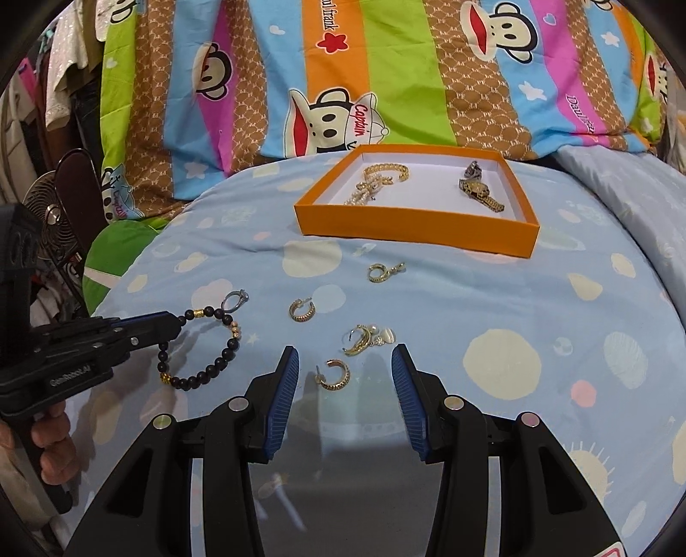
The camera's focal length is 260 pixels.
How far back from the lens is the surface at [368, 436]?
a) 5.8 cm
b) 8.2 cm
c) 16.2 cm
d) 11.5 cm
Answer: d
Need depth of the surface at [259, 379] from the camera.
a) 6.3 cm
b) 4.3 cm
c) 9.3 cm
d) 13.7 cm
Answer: c
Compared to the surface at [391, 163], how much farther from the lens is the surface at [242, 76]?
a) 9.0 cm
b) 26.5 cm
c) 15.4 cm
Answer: c
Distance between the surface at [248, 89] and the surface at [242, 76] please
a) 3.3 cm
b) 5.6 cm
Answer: b
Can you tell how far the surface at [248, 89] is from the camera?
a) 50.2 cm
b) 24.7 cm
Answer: a
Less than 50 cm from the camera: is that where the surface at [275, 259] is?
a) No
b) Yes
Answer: b
